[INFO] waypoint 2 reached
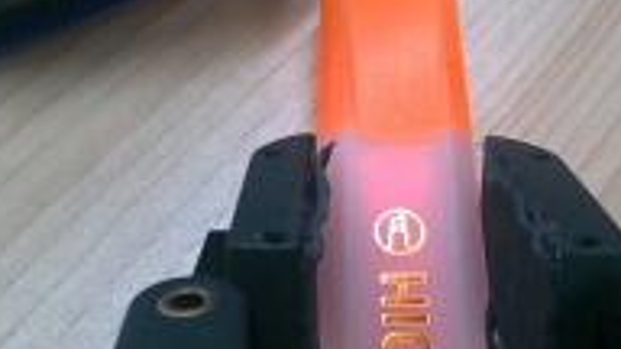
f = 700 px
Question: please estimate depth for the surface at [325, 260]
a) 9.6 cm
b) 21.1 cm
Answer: a) 9.6 cm

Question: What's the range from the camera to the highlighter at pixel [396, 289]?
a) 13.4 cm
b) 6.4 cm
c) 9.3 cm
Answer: c) 9.3 cm

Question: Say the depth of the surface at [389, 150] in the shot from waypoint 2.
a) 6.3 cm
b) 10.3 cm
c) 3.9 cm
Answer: b) 10.3 cm

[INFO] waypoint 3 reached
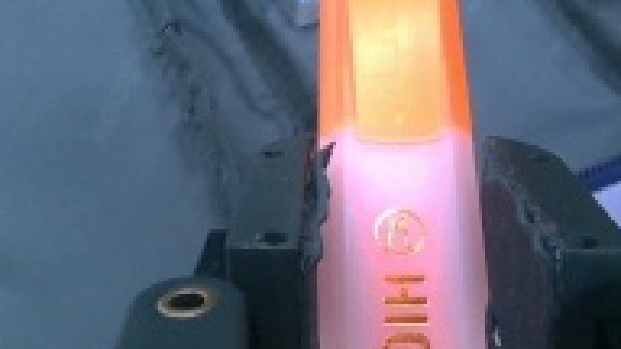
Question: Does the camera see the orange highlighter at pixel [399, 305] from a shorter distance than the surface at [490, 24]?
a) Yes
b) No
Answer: a) Yes

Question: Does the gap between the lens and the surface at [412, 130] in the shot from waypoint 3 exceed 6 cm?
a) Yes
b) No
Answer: a) Yes

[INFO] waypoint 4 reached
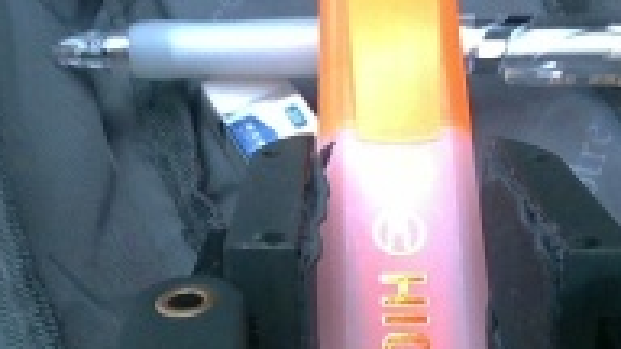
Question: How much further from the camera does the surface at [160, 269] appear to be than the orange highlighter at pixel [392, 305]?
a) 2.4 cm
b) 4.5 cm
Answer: b) 4.5 cm

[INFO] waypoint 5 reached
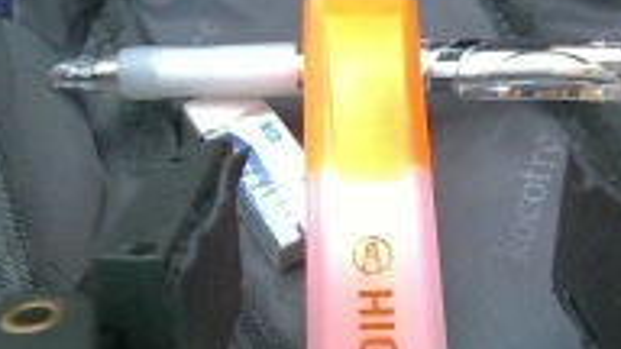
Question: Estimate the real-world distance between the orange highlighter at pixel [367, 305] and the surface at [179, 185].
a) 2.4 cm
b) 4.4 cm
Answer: b) 4.4 cm

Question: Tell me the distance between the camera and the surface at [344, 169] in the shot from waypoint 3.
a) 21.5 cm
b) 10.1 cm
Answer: b) 10.1 cm

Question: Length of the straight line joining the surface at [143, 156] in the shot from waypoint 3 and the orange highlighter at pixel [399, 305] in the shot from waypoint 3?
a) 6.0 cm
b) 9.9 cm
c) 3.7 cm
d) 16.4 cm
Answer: b) 9.9 cm

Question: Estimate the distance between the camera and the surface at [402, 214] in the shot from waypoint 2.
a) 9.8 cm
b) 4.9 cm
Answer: a) 9.8 cm

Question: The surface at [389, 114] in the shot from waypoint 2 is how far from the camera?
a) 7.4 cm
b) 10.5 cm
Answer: b) 10.5 cm

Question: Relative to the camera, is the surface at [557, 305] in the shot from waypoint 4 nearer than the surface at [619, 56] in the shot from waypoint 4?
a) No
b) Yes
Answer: b) Yes

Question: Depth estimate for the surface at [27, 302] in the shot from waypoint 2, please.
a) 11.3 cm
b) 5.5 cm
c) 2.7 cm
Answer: a) 11.3 cm

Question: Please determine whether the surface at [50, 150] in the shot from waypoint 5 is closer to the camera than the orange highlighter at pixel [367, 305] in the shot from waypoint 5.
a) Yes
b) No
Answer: b) No

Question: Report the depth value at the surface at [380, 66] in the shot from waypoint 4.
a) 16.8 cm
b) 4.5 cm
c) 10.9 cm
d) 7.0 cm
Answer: c) 10.9 cm

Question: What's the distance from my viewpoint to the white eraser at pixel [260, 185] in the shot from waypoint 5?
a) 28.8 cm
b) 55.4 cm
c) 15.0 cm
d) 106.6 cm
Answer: c) 15.0 cm

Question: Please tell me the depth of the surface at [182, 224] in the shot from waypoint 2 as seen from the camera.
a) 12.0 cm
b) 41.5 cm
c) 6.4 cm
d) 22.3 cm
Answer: a) 12.0 cm

